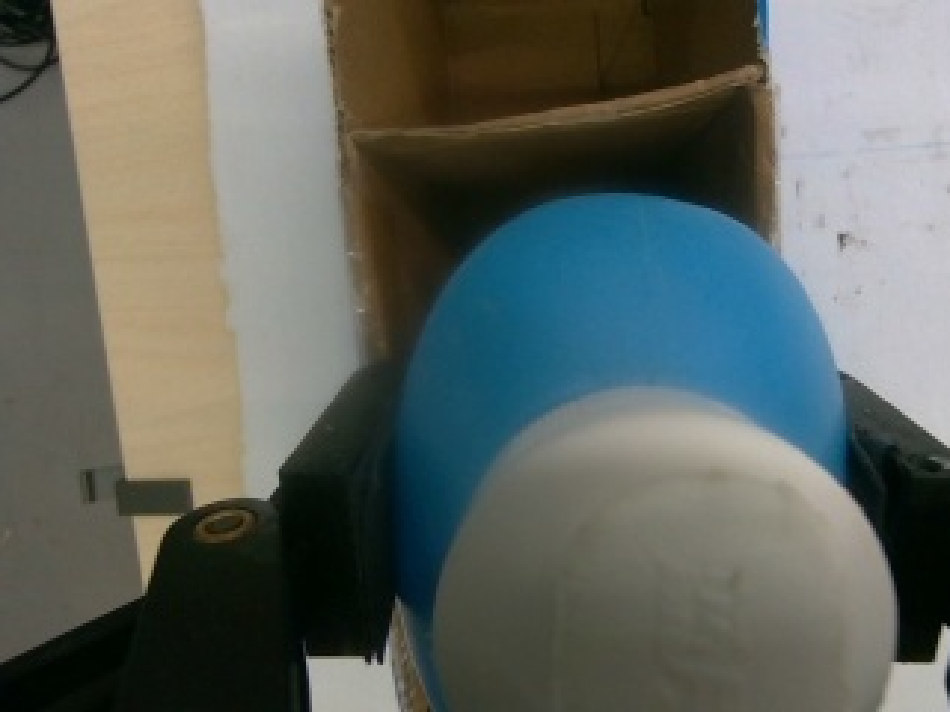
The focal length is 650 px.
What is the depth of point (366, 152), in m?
0.156
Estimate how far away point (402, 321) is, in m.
0.177
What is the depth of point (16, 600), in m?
1.115
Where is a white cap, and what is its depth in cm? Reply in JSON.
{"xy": [663, 582], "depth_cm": 5.2}
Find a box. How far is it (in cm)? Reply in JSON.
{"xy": [512, 87], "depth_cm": 30.2}
